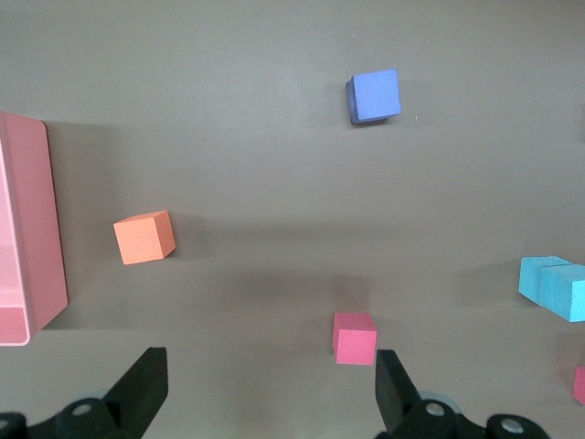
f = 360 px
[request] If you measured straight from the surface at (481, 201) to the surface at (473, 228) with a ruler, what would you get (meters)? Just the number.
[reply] 0.044
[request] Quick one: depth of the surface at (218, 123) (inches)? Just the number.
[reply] 21.0
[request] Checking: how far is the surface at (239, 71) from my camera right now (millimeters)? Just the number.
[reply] 520
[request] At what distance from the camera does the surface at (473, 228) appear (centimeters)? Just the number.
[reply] 57.4
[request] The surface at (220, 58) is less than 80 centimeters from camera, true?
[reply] yes
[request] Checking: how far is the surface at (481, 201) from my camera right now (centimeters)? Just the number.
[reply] 56.5
